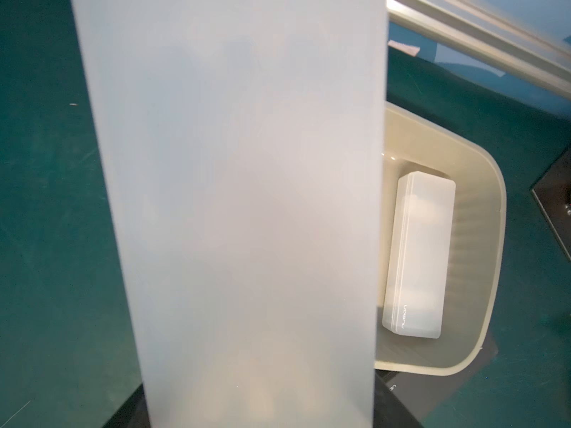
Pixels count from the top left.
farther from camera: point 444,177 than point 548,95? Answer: nope
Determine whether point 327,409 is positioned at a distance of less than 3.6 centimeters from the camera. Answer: nope
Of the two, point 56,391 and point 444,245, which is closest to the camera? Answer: point 56,391
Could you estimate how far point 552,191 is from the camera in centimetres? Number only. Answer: 41.3
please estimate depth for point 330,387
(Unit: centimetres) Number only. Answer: 6.5
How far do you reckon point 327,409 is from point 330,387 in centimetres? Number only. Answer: 0.6
